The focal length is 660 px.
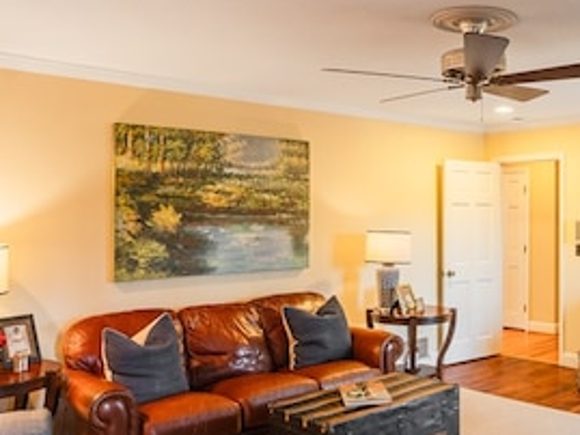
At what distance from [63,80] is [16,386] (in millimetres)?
1948

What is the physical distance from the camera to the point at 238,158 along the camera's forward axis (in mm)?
5244

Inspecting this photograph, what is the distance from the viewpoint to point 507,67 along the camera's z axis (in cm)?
395

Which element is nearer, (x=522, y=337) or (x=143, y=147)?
(x=143, y=147)

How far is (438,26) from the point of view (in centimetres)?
314

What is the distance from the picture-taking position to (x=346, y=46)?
3.69 m

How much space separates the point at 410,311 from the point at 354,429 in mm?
2384

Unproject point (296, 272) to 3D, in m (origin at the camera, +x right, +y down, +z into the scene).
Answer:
(0.09, 0.45, 5.55)

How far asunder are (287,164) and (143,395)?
7.25 ft

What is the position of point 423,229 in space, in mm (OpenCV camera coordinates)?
(1326, 114, 6352)

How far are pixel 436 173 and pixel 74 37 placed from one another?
364 centimetres

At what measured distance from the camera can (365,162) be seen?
19.5 ft

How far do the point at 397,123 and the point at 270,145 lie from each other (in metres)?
1.40

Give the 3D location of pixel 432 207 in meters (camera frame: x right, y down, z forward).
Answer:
(1.42, -0.10, 6.40)

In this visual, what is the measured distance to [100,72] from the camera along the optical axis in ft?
15.5

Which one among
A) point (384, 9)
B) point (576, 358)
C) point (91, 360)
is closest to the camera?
point (384, 9)

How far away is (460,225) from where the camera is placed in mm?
6382

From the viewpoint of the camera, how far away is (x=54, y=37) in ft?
12.9

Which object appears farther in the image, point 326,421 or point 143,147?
point 143,147

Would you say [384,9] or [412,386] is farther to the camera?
[412,386]

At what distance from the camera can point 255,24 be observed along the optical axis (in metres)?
3.40

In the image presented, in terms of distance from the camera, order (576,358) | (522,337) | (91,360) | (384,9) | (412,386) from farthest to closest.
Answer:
(522,337), (576,358), (91,360), (412,386), (384,9)

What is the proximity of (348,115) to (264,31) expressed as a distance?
2388 millimetres
